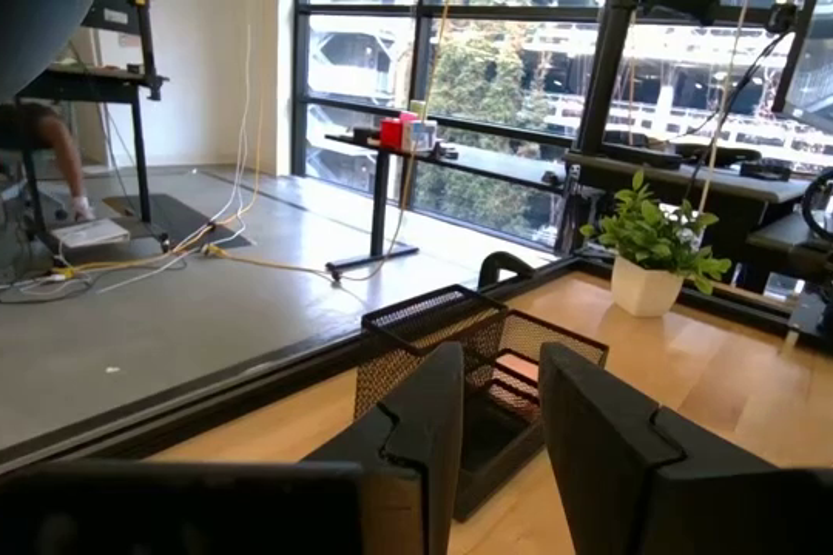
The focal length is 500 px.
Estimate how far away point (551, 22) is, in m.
3.237
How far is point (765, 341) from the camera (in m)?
0.634
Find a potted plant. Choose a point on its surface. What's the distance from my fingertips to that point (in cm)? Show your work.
Where the fingertips would meet: at (498, 369), depth ≈ 11.0 cm
Potted plant: at (651, 236), depth ≈ 60.1 cm
Forward = object depth − fingertip depth = 60.1 − 11.0 = 49.1 cm
Right of the fingertips ≈ 23.1 cm
Down from the fingertips ≈ -7.5 cm
Straight-line distance = √(forward² + right² + down²) = √(49.1² + 23.1² + (-7.5)²) = 54.8 cm
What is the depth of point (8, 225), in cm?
240.5
